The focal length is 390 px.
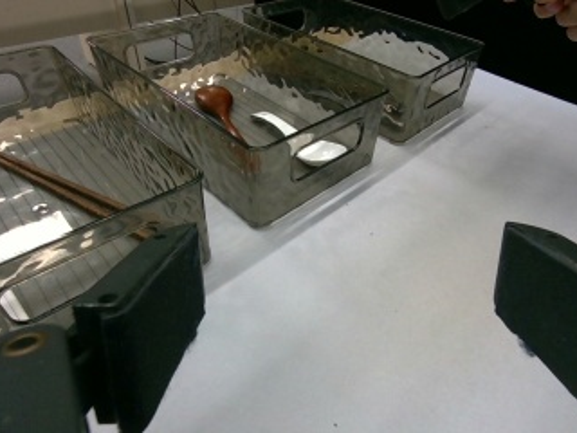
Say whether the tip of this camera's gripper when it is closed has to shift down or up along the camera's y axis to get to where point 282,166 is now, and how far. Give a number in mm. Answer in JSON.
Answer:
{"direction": "up", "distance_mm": 43}

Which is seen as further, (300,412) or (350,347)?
(350,347)

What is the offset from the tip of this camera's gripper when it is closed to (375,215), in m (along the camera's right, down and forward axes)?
(0.056, -0.007, 0.218)

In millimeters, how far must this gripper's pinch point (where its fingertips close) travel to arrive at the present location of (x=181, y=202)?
150

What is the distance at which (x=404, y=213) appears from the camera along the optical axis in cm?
33.2

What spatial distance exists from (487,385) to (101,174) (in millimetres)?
340

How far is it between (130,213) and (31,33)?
719 mm

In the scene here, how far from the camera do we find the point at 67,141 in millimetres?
390

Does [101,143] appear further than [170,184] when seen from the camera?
Yes

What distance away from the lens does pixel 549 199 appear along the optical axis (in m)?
0.353

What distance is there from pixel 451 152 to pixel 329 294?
235 millimetres

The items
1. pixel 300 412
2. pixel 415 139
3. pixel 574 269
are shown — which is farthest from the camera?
pixel 415 139

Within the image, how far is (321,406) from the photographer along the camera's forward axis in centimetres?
21.4

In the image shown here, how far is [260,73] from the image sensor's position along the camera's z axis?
460 mm

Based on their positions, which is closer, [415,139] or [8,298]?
[8,298]

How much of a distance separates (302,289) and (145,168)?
15.9cm

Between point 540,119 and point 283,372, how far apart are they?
0.453 meters

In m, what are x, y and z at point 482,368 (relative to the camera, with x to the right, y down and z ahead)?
(0.119, 0.094, 0.230)

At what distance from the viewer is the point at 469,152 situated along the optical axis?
0.407m

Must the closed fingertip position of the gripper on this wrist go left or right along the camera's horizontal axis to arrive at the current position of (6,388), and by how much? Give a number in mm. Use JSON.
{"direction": "left", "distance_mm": 55}

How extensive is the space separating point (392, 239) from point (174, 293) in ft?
0.829

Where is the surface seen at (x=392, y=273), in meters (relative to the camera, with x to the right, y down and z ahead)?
(0.077, 0.042, 0.284)

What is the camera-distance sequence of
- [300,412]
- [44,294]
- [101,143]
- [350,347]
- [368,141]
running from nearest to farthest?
1. [300,412]
2. [350,347]
3. [44,294]
4. [368,141]
5. [101,143]

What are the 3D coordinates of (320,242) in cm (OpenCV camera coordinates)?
(2.5, 2.0, 30.4)

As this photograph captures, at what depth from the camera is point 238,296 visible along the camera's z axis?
0.266 metres

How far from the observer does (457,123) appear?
45.1cm

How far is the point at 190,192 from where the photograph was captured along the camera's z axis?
23.5cm
